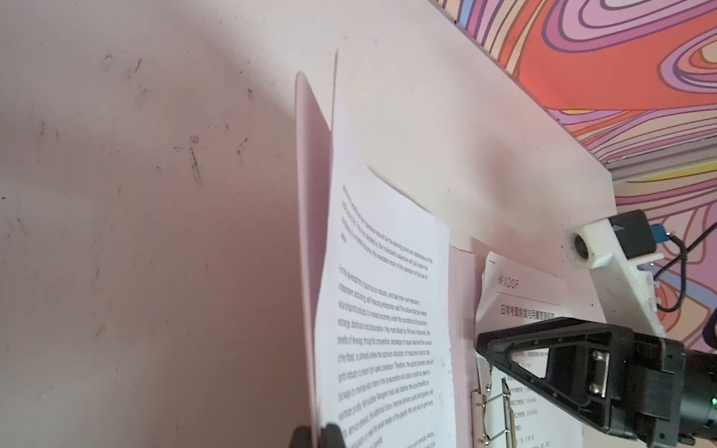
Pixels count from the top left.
range to the silver clip: 12.7 in
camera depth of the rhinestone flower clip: not in view
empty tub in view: no
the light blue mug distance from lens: light blue mug not visible
